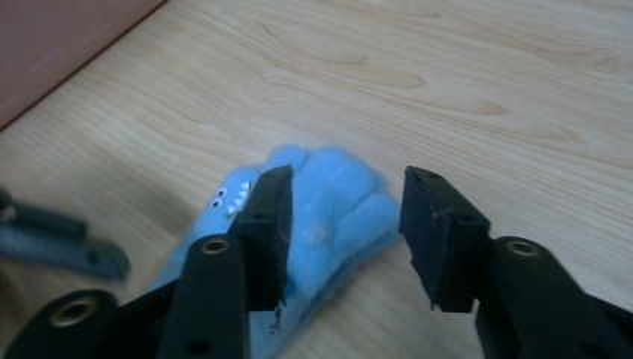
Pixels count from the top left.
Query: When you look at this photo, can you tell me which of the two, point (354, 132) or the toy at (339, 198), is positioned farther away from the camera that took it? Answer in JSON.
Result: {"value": "point (354, 132)"}
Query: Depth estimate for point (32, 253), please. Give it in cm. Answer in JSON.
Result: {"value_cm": 9.8}
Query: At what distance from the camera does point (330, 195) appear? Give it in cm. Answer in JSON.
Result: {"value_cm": 15.6}
